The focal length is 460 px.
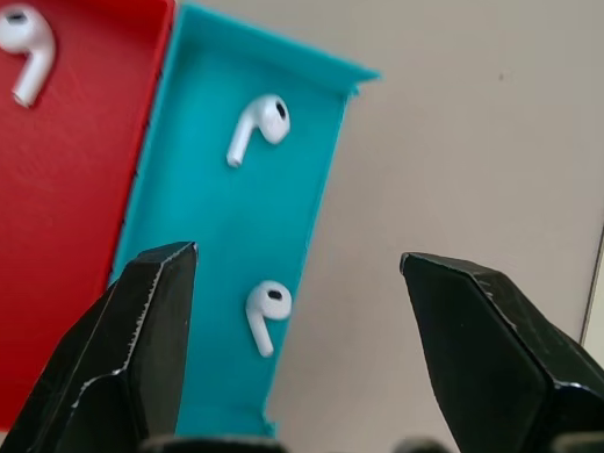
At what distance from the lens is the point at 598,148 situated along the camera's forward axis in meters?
0.250

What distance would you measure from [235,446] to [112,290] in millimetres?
33

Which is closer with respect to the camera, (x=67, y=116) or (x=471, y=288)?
(x=471, y=288)

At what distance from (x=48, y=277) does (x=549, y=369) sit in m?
0.167

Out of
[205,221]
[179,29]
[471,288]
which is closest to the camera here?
[471,288]

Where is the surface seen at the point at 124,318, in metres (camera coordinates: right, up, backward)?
(-0.026, -0.013, -0.064)

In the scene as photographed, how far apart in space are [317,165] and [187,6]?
0.264ft

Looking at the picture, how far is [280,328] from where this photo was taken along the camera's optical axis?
19.5 cm

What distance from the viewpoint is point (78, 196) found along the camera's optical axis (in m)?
0.168

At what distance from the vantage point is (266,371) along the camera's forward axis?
0.196m

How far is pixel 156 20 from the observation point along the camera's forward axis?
0.521 feet

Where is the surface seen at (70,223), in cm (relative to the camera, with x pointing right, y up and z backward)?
(-8.8, 0.1, -16.8)

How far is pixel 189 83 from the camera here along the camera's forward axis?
0.174 meters

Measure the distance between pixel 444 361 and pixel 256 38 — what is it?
0.124 metres

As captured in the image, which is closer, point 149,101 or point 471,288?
point 471,288

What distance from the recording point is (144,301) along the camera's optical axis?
0.067 m

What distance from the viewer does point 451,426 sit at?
0.278 ft
